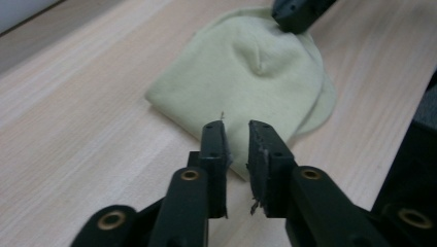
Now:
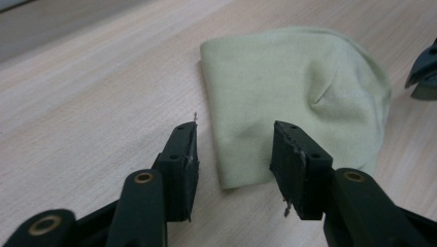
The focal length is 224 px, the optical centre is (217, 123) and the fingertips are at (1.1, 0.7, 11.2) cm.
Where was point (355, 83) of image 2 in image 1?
[272, 37]
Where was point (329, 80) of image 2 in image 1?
[255, 47]
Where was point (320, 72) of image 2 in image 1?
[244, 47]
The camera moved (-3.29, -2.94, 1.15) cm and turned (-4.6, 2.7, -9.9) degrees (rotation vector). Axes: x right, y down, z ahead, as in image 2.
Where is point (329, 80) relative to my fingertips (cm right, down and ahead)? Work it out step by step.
In image 1: (255, 47)
Lens distortion: small
With the camera's turn undone = (255, 47) rotated by (4.6, -2.7, 9.9) degrees = (260, 34)
Disparity in x = 260 - 329 = -69 px
Pixels from centre = 260 - 217 = 43 px
Depth = (focal length * move right - pixels from centre * move ahead) / disparity = (224 * (-3.29) - 43 * 1.15) / (-69) = (-736.96 - 49.45) / (-69) = -786.41 / (-69) = 11.4 cm
Right of the camera = (x - centre x) * depth / focal length = (329 - 217) * 11.4 / 224 = 5.7 cm
Down from the camera = (y - centre y) * depth / focal length = (80 - 123) * 11.4 / 224 = -2.2 cm
From the fingertips = (right, down, depth) - fingertips = (5.7, -2.2, 11.4) - (1.1, 0.7, 11.2) = (4.6, -2.9, 0.2) cm
Between the fingers? no
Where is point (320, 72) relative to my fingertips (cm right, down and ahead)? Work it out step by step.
In image 1: (244, 47)
Lens distortion: small
With the camera's turn undone = (244, 47) rotated by (4.6, -2.7, 9.9) degrees = (249, 32)
Disparity in x = 249 - 320 = -71 px
Pixels from centre = 249 - 217 = 32 px
Depth = (focal length * move right - pixels from centre * move ahead) / disparity = (224 * (-3.29) - 32 * 1.15) / (-71) = (-736.96 - 36.8) / (-71) = -773.76 / (-71) = 10.9 cm
Right of the camera = (x - centre x) * depth / focal length = (320 - 217) * 10.9 / 224 = 5.0 cm
Down from the camera = (y - centre y) * depth / focal length = (72 - 123) * 10.9 / 224 = -2.5 cm
From the fingertips = (right, down, depth) - fingertips = (5.0, -2.5, 10.9) - (1.1, 0.7, 11.2) = (3.9, -3.2, -0.3) cm
Between the fingers? no
